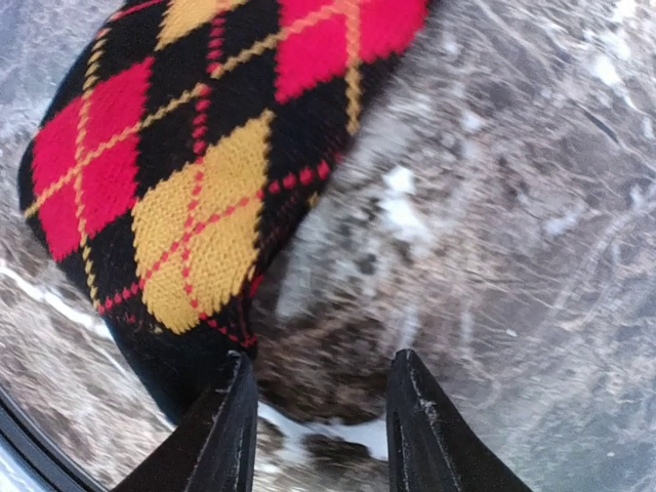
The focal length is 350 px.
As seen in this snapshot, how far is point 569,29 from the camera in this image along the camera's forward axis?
0.234 ft

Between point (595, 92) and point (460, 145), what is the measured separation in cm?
4.9

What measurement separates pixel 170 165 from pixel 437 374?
88 millimetres

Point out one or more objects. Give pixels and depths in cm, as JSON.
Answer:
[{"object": "sock", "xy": [195, 154], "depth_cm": 7.6}]

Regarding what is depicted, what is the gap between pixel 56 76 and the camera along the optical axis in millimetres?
90

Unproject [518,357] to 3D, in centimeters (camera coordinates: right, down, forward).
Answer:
(5.8, 3.2, 8.7)

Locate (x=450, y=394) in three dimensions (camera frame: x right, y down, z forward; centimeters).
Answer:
(3.8, 4.3, 9.1)

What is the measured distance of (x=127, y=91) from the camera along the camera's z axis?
0.07 m

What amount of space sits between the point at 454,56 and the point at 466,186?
1.36 inches

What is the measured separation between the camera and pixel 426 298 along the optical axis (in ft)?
0.29

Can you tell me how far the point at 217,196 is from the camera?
78 millimetres

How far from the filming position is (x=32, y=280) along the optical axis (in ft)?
0.34

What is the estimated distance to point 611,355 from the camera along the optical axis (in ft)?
0.27

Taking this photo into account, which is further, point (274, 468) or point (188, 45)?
point (274, 468)

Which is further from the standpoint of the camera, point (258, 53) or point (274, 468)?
point (274, 468)

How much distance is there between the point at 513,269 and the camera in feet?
0.28

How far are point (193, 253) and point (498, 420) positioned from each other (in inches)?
3.98
